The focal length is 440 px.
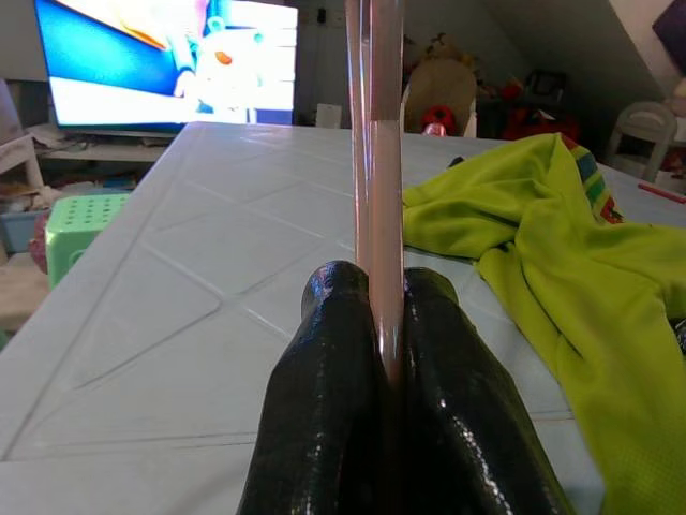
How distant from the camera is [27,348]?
18.8cm

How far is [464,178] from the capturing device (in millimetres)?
388

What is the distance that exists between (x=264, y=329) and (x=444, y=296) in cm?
15.6

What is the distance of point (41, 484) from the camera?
0.13m

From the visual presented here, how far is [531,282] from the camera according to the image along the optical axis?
0.28m

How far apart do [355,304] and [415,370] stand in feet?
0.06

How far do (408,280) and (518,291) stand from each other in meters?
0.22

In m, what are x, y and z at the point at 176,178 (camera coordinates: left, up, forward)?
(0.176, 0.082, 0.442)

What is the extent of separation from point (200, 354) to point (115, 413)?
43 mm

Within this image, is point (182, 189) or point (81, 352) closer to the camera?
point (81, 352)

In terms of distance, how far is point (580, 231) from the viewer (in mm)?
317

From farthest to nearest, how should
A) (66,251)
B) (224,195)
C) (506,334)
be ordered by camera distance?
(66,251)
(224,195)
(506,334)

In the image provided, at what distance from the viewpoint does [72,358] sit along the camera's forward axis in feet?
0.61

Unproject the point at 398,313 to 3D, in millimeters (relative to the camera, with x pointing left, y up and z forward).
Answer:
(-9, -10, 78)

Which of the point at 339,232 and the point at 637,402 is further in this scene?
the point at 339,232

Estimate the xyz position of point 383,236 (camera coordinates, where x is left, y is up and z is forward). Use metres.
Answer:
(-0.007, 0.004, 0.086)

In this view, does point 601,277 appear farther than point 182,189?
No

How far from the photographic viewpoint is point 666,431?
0.17 metres

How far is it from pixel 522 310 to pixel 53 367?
246mm

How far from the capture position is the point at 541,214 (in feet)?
1.07

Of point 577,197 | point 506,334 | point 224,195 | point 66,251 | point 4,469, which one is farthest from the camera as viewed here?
point 66,251

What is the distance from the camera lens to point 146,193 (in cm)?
39.5

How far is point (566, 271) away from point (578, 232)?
48mm
